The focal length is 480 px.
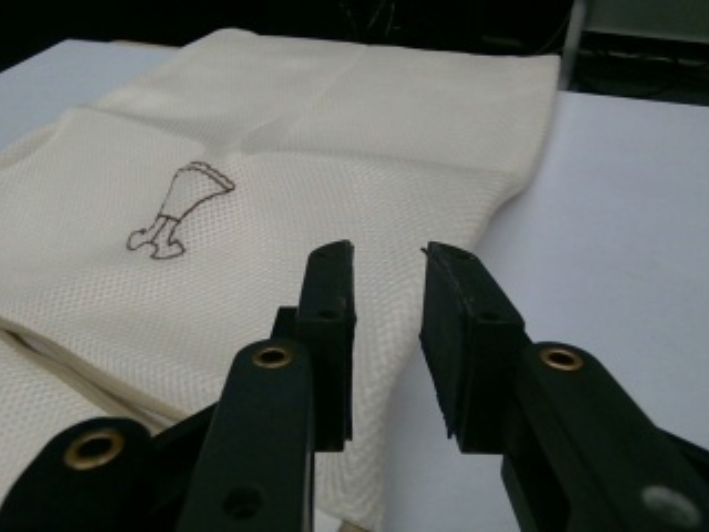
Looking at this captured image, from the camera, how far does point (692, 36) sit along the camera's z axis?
4.348 ft

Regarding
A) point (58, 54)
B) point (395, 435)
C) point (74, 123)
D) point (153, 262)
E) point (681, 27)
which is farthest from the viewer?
point (681, 27)

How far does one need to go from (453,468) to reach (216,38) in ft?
1.61

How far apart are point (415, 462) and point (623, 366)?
0.10 metres

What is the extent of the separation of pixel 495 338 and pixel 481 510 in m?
0.13

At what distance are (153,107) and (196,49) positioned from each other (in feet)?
0.37

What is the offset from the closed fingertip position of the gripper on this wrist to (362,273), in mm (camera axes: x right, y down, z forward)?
(-3, -3, 115)

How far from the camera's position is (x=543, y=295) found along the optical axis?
239mm

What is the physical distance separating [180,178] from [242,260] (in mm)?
85

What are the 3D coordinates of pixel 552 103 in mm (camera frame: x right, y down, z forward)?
(143, -117, 347)

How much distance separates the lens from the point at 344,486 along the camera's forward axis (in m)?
0.17

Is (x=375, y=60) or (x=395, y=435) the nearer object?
(x=395, y=435)

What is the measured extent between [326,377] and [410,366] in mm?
148

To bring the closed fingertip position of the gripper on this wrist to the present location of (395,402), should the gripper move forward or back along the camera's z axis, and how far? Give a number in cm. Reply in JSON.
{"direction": "forward", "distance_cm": 9.7}

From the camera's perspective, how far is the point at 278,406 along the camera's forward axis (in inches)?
2.43

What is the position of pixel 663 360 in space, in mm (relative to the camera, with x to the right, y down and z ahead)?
(134, 41, 210)

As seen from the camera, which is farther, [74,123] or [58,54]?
[58,54]

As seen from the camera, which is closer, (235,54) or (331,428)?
(331,428)

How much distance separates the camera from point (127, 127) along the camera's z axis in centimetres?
36.1

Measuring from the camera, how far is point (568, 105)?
13.84 inches

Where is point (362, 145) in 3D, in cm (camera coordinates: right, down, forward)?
(0.5, -8.7, 34.5)

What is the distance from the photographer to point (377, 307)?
211 mm

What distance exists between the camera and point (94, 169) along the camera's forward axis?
1.127 ft

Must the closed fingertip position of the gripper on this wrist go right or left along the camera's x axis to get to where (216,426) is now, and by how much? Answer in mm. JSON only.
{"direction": "left", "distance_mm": 24}

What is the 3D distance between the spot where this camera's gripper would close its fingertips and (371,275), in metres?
0.11

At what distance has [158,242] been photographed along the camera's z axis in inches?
11.36

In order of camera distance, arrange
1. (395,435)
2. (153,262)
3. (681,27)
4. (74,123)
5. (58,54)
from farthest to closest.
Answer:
(681,27), (58,54), (74,123), (153,262), (395,435)
